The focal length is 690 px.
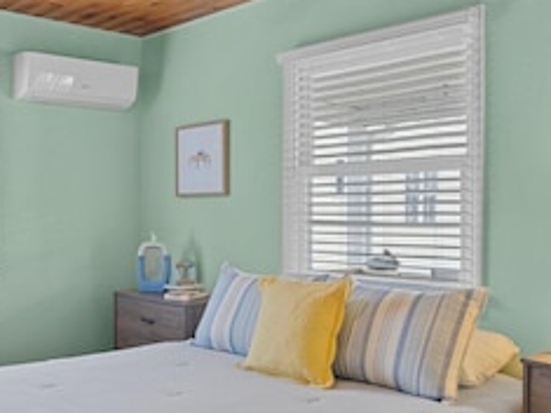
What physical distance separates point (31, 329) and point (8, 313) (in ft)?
0.64

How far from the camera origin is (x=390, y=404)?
250cm

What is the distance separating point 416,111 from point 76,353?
8.18 feet

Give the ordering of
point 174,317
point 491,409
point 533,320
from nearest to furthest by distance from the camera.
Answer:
point 491,409 → point 533,320 → point 174,317

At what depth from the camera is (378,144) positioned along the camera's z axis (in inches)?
141

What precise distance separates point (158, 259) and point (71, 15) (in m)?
1.63

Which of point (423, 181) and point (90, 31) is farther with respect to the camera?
point (90, 31)

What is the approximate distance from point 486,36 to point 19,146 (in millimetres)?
2549

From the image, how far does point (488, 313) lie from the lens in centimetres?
323

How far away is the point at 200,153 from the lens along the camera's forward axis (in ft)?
14.1

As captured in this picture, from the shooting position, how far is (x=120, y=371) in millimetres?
2774

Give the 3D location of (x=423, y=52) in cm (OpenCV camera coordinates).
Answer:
(63, -70, 342)

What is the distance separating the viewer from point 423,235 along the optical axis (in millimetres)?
3428

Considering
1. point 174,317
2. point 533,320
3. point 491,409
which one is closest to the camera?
point 491,409

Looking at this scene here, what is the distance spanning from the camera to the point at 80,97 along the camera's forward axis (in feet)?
13.7

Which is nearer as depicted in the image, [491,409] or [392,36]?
[491,409]

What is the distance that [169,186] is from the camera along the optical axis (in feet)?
14.7

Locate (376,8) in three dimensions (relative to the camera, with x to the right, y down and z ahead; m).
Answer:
(0.45, -0.96, 3.58)

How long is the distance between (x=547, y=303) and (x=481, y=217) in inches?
17.0

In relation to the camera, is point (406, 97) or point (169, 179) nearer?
point (406, 97)

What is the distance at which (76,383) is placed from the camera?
2552mm

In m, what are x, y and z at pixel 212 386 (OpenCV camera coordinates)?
(-0.26, 0.69, 2.64)

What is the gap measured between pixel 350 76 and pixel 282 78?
0.41 meters
